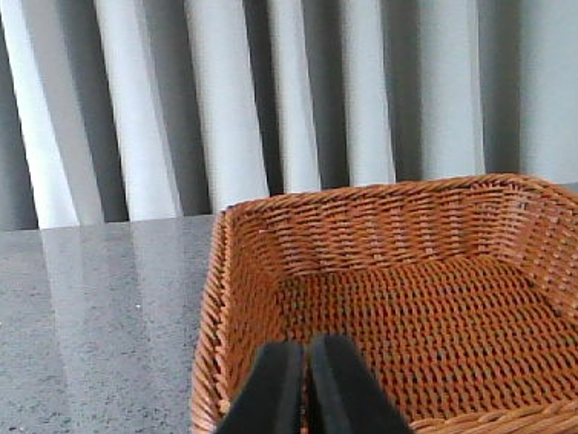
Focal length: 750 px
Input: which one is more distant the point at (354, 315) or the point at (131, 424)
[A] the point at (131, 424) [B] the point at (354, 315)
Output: B
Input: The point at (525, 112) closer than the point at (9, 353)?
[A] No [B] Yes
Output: A
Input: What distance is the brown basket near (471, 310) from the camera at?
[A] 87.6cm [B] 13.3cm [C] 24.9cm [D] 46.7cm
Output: D
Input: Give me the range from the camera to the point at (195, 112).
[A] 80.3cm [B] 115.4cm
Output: A
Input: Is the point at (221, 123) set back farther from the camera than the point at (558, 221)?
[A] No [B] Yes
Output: B
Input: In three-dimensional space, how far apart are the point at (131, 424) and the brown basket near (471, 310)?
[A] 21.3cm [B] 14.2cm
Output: A
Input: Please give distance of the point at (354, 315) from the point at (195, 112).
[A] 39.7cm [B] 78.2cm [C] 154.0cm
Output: A
